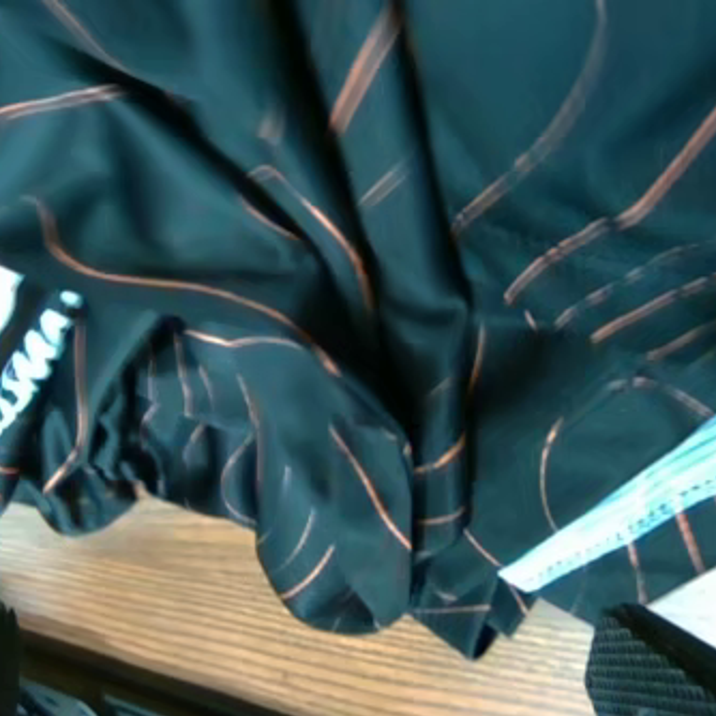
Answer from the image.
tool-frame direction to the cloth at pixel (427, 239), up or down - up
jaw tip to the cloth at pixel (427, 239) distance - 0.067 metres
